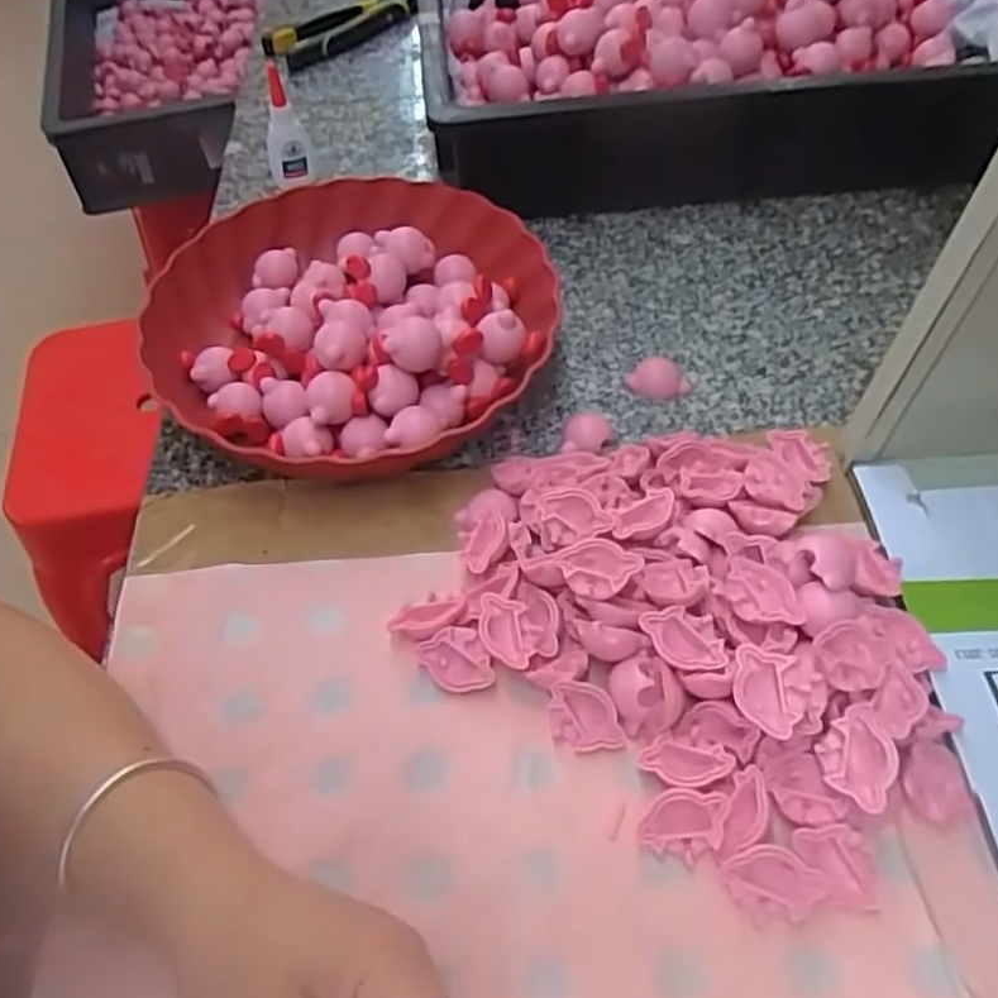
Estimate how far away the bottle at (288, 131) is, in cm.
61.1
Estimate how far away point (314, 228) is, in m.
0.471
